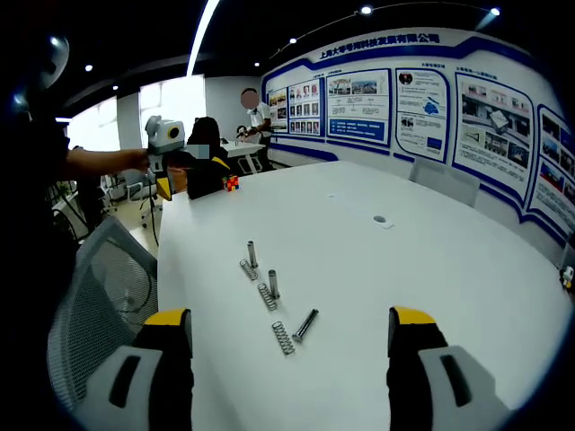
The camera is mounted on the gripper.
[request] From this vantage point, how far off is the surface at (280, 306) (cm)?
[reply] Depth: 28.3 centimeters.
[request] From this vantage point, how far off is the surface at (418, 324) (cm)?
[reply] Depth: 7.6 centimeters.
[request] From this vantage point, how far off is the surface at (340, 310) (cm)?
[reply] Depth: 27.0 centimeters.
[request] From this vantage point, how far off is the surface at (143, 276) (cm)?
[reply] Depth: 32.0 centimeters.
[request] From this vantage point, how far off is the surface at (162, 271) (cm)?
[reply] Depth: 34.1 centimeters.
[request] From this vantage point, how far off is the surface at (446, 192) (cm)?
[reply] Depth: 73.7 centimeters.
